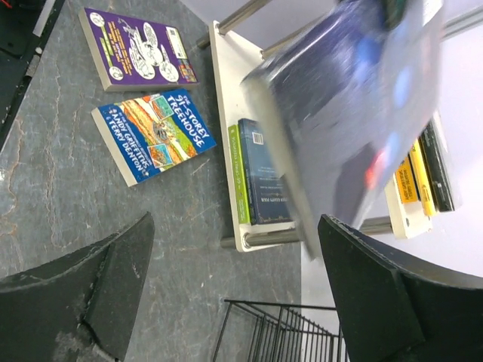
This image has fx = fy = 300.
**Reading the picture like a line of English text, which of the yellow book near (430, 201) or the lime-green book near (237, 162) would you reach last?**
the yellow book

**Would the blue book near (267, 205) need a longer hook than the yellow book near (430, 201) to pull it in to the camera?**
yes

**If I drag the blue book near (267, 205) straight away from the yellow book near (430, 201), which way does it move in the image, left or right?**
left

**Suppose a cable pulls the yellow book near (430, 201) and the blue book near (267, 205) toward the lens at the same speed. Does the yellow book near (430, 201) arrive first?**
yes

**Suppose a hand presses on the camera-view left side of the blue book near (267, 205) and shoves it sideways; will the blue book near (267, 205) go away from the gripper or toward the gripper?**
away from the gripper

